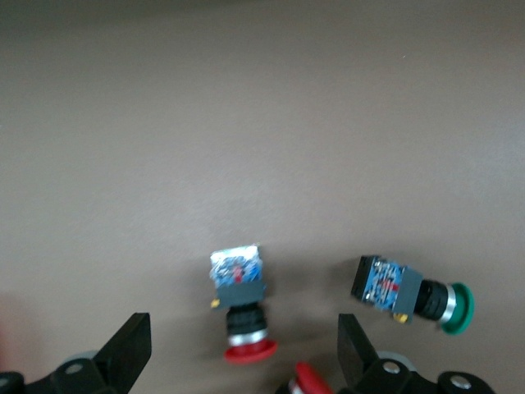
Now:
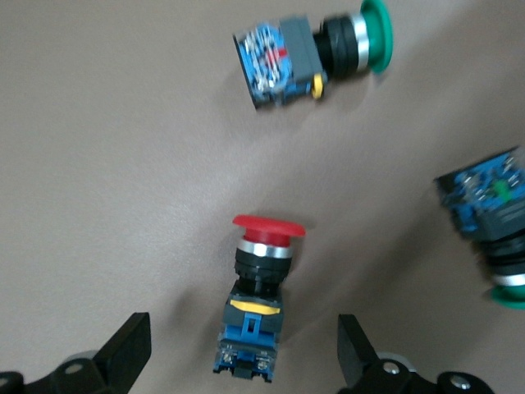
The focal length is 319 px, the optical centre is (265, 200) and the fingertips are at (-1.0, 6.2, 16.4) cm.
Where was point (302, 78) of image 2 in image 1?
[396, 311]
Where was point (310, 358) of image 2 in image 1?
out of view
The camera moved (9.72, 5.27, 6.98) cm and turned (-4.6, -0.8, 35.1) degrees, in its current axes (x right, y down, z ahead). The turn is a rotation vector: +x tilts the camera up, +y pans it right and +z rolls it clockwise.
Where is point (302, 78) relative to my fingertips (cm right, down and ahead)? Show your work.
In image 1: (396, 311)
Lens distortion: small
Corrected for the turn = (396, 311) rotated by (4.6, 0.8, -35.1) degrees = (432, 190)
Shift in x = 432 - 302 = 130 px
Pixels from centre = 432 - 265 = 167 px
Depth = (focal length * move right - pixels from centre * move ahead) / shift = (319 * 9.72 - 167 * 6.98) / 130 = (3100.68 - 1165.66) / 130 = 1935.02 / 130 = 14.9 cm
Right of the camera = (x - centre x) * depth / focal length = (302 - 265) * 14.9 / 319 = 1.7 cm
Down from the camera = (y - centre y) * depth / focal length = (78 - 200) * 14.9 / 319 = -5.7 cm
From the fingertips = (right, down, depth) - fingertips = (1.7, -5.7, 14.9) - (-1.0, 6.2, 16.4) = (2.7, -11.9, -1.5) cm
Between the fingers? no
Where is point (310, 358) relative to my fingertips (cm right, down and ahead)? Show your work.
In image 1: out of view, so can't triangulate
Depth ~ 18.0 cm
Right of the camera = (x - centre x) * depth / focal length = (310 - 265) * 18.0 / 319 = 2.5 cm
Down from the camera = (y - centre y) * depth / focal length = (358 - 200) * 18.0 / 319 = 8.9 cm
From the fingertips = (right, down, depth) - fingertips = (2.5, 8.9, 18.0) - (-1.0, 6.2, 16.4) = (3.5, 2.7, 1.6) cm
Between the fingers? no
